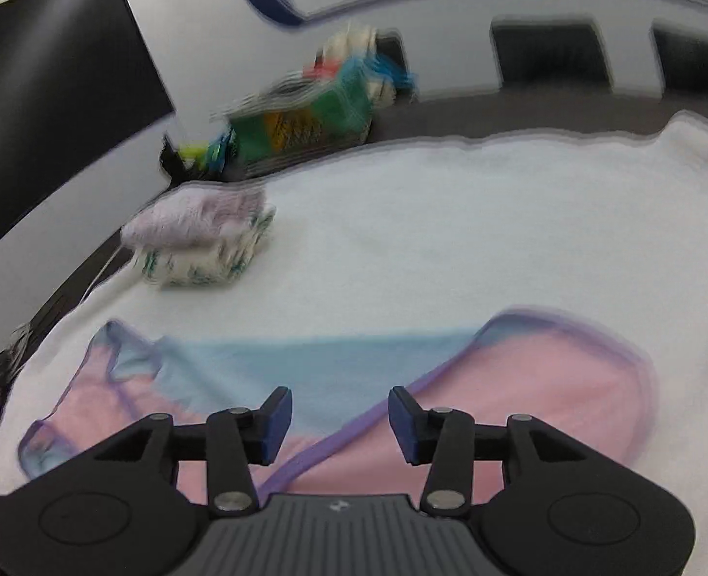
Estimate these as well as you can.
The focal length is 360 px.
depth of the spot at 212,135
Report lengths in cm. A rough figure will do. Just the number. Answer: 250
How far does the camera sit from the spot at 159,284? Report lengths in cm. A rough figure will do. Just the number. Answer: 44
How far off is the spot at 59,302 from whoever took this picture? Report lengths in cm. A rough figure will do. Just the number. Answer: 57
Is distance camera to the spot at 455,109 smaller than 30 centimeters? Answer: nope
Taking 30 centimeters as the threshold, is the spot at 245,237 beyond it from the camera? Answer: yep
